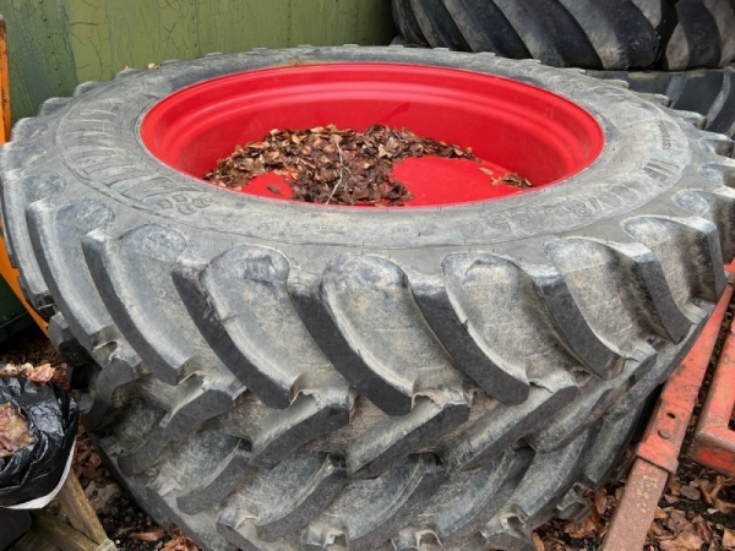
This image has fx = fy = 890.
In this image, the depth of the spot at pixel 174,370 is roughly 5.1 feet.
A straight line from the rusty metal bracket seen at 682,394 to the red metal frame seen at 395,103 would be 3.8 feet long.
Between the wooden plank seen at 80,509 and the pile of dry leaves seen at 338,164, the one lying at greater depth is the pile of dry leaves.
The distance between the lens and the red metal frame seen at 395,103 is 8.5 feet.
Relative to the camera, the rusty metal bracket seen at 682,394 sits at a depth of 6.4 feet.
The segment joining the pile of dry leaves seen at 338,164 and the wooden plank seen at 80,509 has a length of 3.7 feet.
